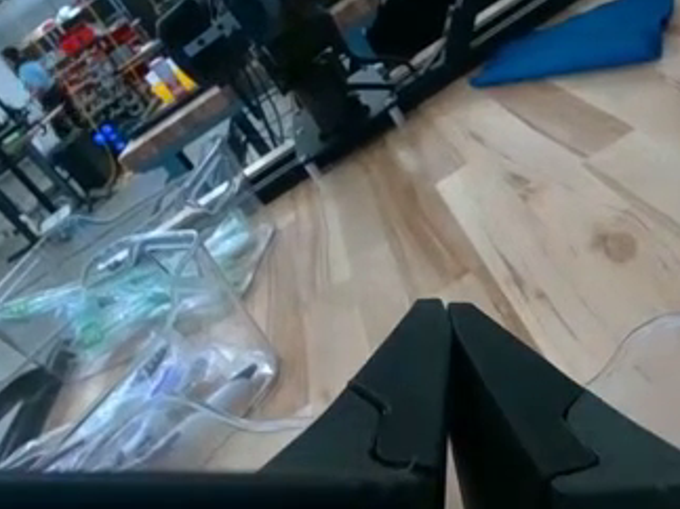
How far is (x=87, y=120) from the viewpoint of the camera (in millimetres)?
4976

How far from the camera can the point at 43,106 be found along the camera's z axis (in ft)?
16.110

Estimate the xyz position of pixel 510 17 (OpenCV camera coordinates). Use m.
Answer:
(0.180, -0.250, 0.698)

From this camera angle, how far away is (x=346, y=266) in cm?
52.6

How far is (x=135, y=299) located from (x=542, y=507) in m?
0.646

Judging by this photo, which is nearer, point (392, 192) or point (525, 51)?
point (392, 192)

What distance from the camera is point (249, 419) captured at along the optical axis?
1.438ft

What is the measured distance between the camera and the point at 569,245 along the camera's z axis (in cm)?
37.2

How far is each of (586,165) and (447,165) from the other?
0.149 m

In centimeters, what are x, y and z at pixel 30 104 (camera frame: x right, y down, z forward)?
(-217.2, -106.6, 490.7)

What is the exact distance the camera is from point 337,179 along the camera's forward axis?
693 millimetres

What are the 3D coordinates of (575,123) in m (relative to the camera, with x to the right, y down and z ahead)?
(0.169, -0.094, 0.475)

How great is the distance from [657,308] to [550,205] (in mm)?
129

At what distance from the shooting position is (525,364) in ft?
0.265

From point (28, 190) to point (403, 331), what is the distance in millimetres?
5503

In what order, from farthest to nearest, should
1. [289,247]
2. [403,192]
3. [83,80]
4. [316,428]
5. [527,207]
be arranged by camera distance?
[83,80] → [289,247] → [403,192] → [527,207] → [316,428]

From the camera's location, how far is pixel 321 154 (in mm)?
735

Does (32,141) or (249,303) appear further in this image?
(32,141)

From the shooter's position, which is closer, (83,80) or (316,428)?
(316,428)

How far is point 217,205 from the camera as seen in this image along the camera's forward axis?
74.6cm

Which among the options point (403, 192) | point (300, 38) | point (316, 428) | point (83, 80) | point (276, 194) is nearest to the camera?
point (316, 428)

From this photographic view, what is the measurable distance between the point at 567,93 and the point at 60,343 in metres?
0.527

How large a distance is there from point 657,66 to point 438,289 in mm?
233
